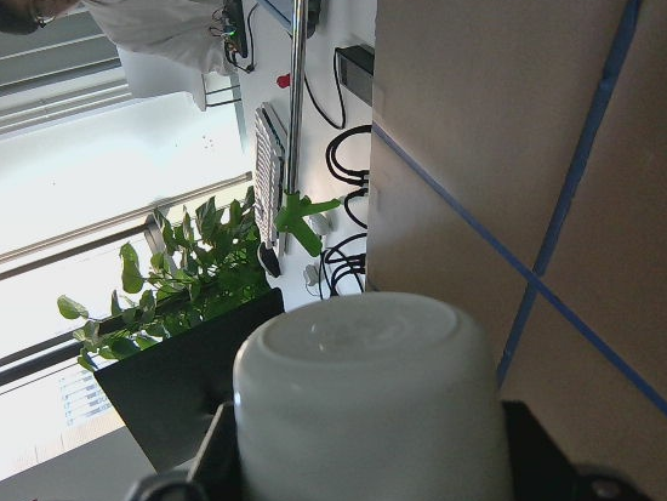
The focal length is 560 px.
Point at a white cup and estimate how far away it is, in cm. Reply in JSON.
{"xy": [369, 413], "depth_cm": 10.4}
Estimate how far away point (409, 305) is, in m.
0.14
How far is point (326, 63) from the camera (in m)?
0.81
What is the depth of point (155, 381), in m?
0.94
